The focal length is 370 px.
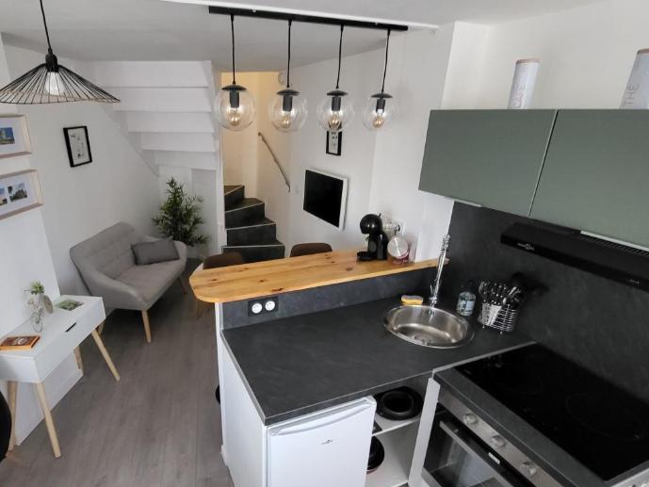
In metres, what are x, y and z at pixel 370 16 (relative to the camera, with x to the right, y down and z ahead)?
(0.19, -1.03, 1.86)

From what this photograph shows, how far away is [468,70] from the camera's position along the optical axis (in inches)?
86.5

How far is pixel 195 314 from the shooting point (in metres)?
3.77

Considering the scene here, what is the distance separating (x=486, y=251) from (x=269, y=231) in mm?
3527

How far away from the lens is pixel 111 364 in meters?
2.68

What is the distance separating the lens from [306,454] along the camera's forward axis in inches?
56.5

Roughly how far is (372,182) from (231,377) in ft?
5.83

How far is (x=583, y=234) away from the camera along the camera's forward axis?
1.52 metres

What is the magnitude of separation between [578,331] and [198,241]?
4.21m

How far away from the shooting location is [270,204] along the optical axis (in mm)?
5554

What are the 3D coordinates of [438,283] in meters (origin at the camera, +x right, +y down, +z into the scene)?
(0.60, 0.23, 2.18)

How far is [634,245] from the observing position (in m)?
1.37

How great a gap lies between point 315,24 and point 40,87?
51.2 inches

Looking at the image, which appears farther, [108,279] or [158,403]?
[108,279]

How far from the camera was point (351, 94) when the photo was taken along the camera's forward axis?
3353 mm

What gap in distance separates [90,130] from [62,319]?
84.8 inches

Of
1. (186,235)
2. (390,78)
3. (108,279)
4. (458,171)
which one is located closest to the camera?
(458,171)

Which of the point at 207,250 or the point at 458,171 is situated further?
the point at 207,250

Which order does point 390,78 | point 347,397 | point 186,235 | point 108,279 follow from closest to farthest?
point 347,397
point 390,78
point 108,279
point 186,235

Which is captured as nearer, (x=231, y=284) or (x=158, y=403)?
(x=231, y=284)

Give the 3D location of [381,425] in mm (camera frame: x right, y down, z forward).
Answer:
(278, 942, 1922)

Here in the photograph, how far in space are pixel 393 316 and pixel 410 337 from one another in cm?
24

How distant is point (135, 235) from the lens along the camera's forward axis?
4.04m
